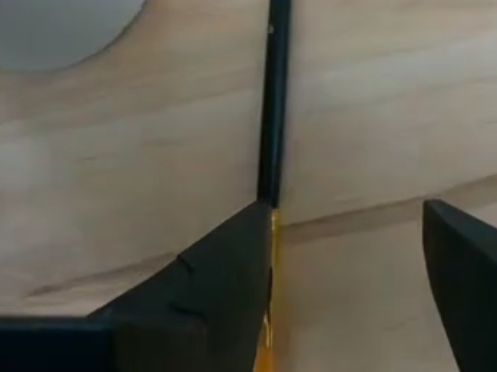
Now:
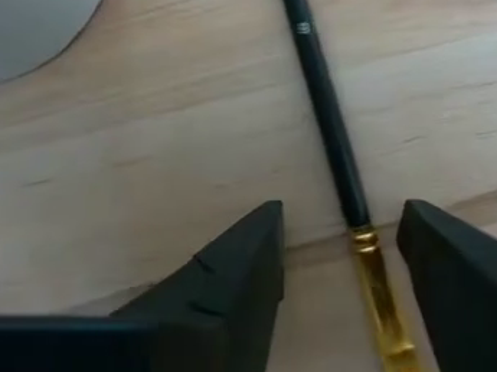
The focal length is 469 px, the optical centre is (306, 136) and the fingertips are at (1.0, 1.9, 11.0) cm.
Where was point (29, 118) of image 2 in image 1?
[81, 102]
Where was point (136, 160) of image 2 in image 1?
[174, 142]
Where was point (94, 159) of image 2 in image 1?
[137, 139]
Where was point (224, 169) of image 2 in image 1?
[251, 150]
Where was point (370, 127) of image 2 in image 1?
[382, 115]
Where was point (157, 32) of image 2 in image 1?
[196, 28]
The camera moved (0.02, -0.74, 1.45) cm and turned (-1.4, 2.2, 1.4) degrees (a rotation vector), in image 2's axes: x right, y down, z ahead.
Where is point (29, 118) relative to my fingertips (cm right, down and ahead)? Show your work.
In image 1: (81, 102)
Lens distortion: small
With the camera's turn undone = (81, 102) rotated by (1.4, -2.2, -1.4) degrees = (57, 96)
Disparity in x = 57 - 29 = 28 px
Pixels from centre = 57 - 306 = -249 px
Depth = (focal length × move right - pixels from centre × move ahead) / disparity = (469 × 0.02 - (-249) × 1.45) / 28 = (9.38 - (-361.05)) / 28 = 370.43 / 28 = 13.2 cm
Right of the camera = (x - centre x) × depth / focal length = (29 - 306) × 13.2 / 469 = -7.8 cm
Down from the camera = (y - centre y) × depth / focal length = (118 - 136) × 13.2 / 469 = -0.5 cm
From the fingertips = (right, down, depth) - fingertips = (-7.8, -0.5, 13.2) - (1.0, 1.9, 11.0) = (-8.8, -2.4, 2.2) cm
Would the fingertips close on that exact spot? no
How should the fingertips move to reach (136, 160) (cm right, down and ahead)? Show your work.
In image 1: (174, 142)
Lens distortion: small
With the camera's turn undone = (174, 142) rotated by (1.4, -2.2, -1.4) degrees = (154, 134)
Disparity in y = 134 - 160 = -26 px
Pixels from centre = 134 - 136 = -2 px
Depth = (focal length × move down - pixels from centre × move ahead) / disparity = (469 × (-0.74) - (-2) × 1.45) / (-26) = (-347.06 - (-2.9)) / (-26) = -344.16 / (-26) = 13.2 cm
Right of the camera = (x - centre x) × depth / focal length = (136 - 306) × 13.2 / 469 = -4.8 cm
Down from the camera = (y - centre y) × depth / focal length = (160 - 136) × 13.2 / 469 = 0.7 cm
From the fingertips = (right, down, depth) - fingertips = (-4.8, 0.7, 13.2) - (1.0, 1.9, 11.0) = (-5.8, -1.2, 2.2) cm
Would the fingertips close on that exact spot? no
